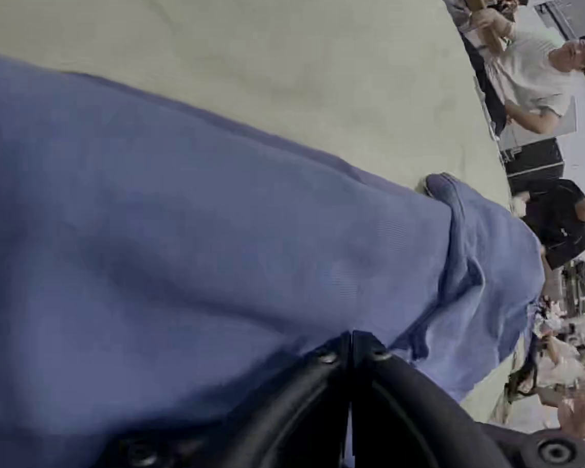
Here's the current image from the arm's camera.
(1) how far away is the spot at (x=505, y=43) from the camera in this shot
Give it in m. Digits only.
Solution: 1.085
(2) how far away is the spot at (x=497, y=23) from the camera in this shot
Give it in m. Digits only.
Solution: 0.966
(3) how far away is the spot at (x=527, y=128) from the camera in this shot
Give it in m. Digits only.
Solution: 1.123
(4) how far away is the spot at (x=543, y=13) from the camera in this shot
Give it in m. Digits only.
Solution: 3.216
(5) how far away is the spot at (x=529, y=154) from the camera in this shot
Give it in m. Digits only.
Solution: 3.935
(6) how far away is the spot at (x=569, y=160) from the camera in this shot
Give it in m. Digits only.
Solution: 3.454
